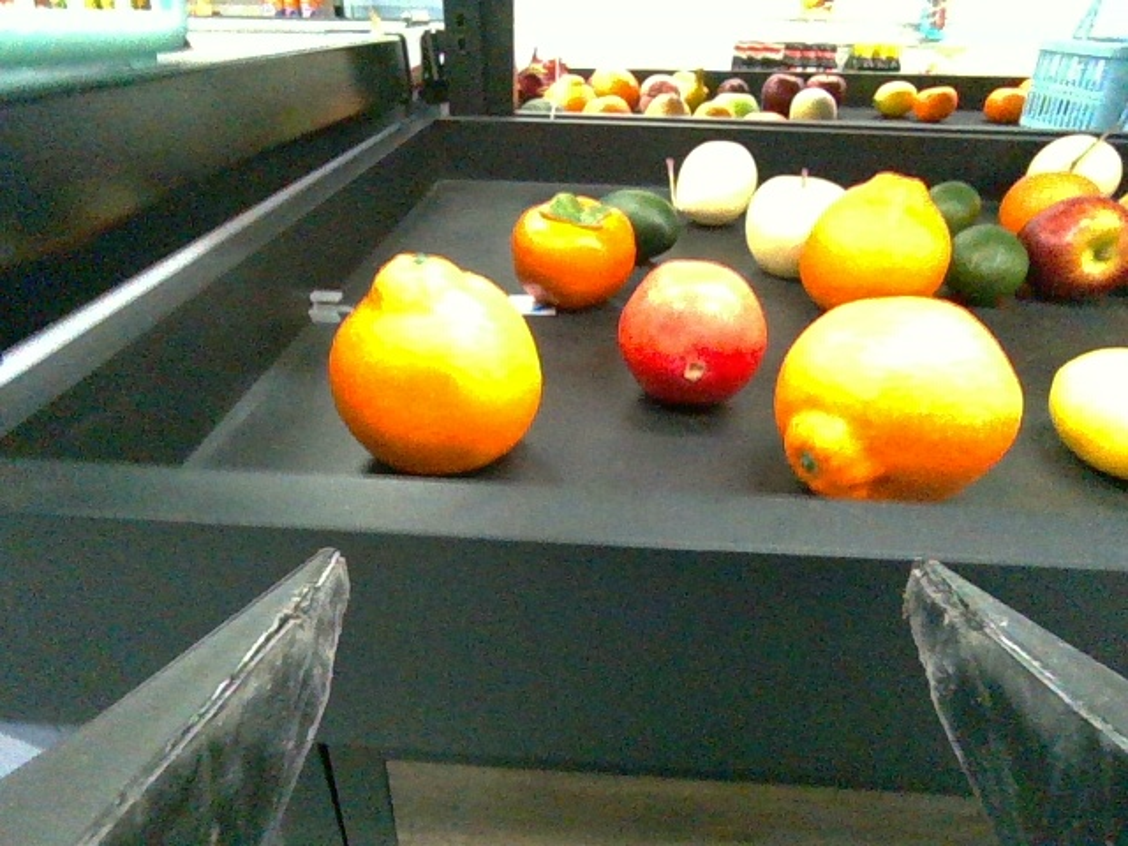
Is the red apple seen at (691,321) broader than 20 centimeters?
No.
In terms of the image's left and right, which way does the lemon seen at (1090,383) go to reach the orange seen at (899,392)?
Left.
If the robot picked up the orange seen at (899,392), would it need to carry it left or right to reach the red apple?
Left.
